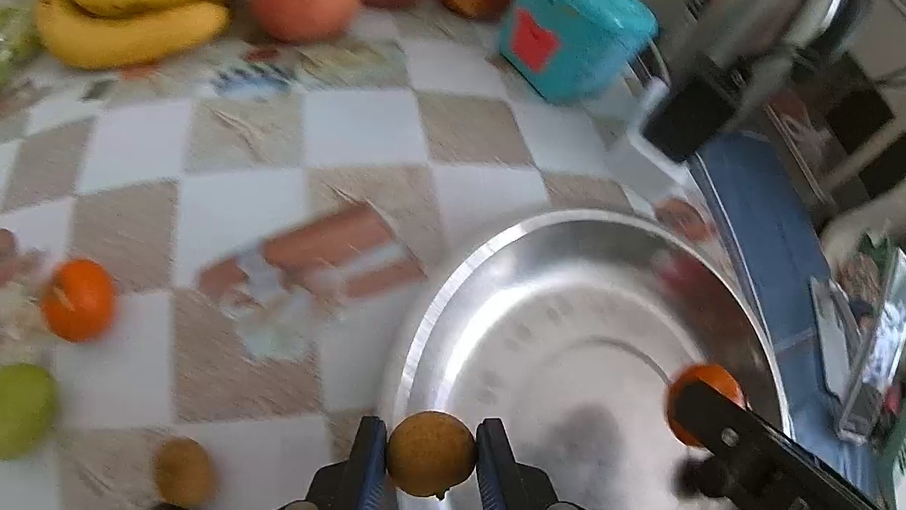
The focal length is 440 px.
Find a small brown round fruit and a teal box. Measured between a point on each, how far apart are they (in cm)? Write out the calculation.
Small brown round fruit: pixel (431, 451), depth ≈ 11.1 cm
Teal box: pixel (574, 28), depth ≈ 21.8 cm
Offset in the image plane ≈ 23.0 cm
Depth offset = 21.8 − 11.1 = 10.7 cm
Distance = √(offset in the image plane² + depth offset²) = √(23.0² + 10.7²) = 25.4 cm
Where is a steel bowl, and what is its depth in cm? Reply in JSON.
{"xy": [562, 325], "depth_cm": 21.4}
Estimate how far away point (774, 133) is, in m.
0.389
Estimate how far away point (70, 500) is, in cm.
13.4
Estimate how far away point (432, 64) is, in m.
0.264
